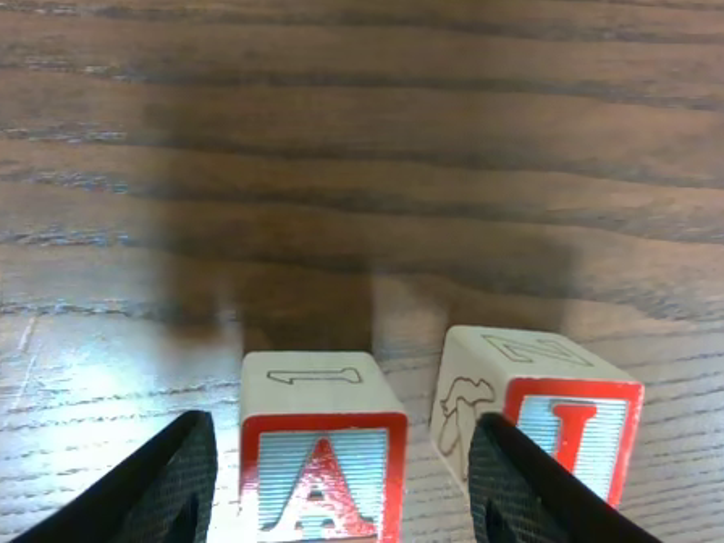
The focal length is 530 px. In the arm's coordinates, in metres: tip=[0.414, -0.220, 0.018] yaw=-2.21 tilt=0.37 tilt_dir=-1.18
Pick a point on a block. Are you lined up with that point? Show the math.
Block: pixel (322, 435)
Spot straight below the gripper: (332, 438)
Gap right in the picture ≈ -0.002 m
Gap up in the picture ≈ 0.003 m
Picture right, in the arm's axes = (cos(yaw), sin(yaw)) = (cos(-2.21), sin(-2.21)) = (-0.597, -0.803)
Picture up, in the arm's axes = (-sin(yaw), cos(yaw)) = (0.803, -0.597)
Move = gap right × picture right + gap up × picture up = -0.002 × (-0.597, -0.803) + 0.003 × (0.803, -0.597) = (0.004, 0.000) m
Target = tip + move = (0.414, -0.220) + (0.004, 0.000) = (0.418, -0.220) m
Length of the move = √(0.004² + 0.000²) = 0.004 m
Lined up (within 0.02 m)? 0.004 < 0.02, so yes
